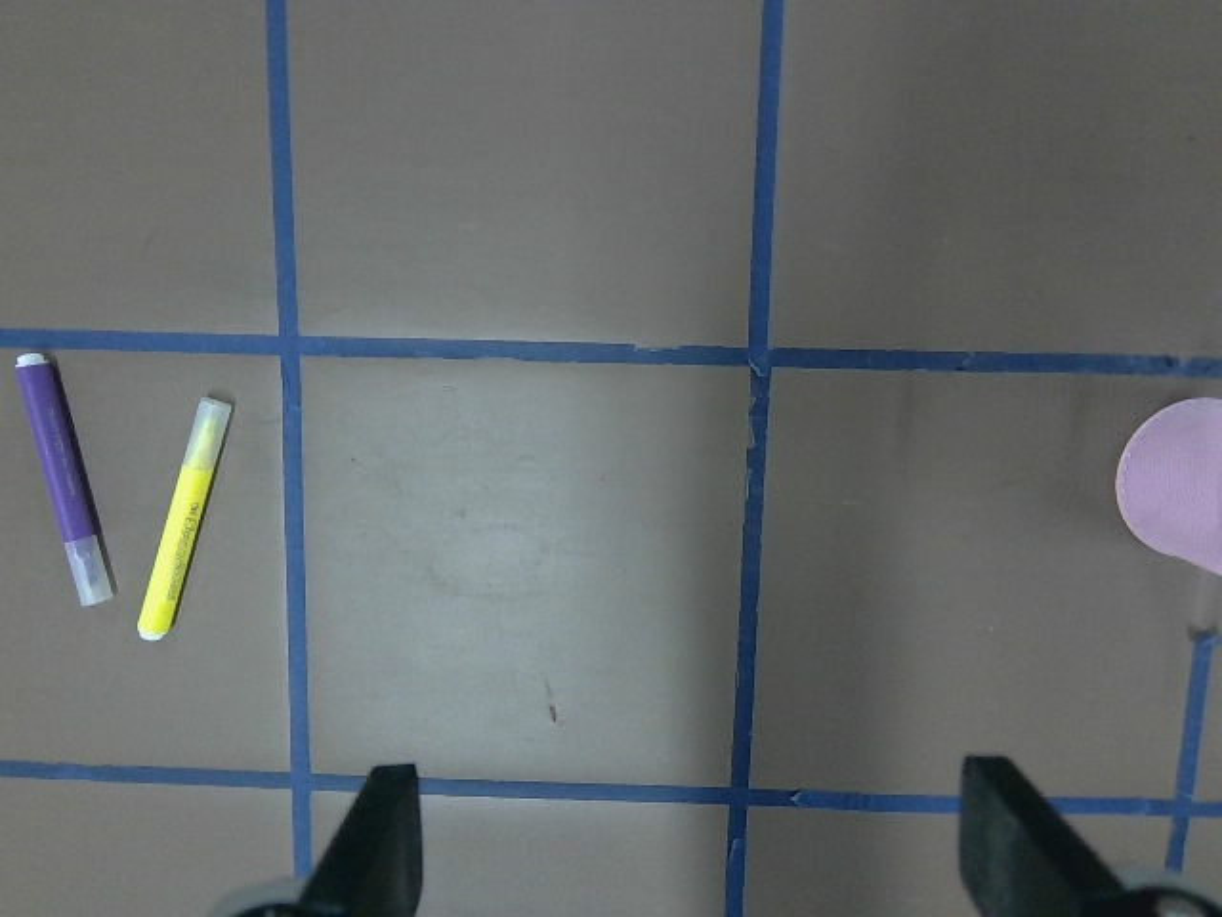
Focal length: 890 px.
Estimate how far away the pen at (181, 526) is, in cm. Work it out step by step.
Real size ≈ 13.4 cm
Edges: (151, 638), (216, 401)
Apparent size = √((216 - 151)² + (638 - 401)²) = 246 px
Depth = focal length · real size / apparent size = 890 · 13.4 / 246 = 48.5 cm
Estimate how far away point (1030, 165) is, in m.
0.433
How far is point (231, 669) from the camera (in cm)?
48.2
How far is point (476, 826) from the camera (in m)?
0.493
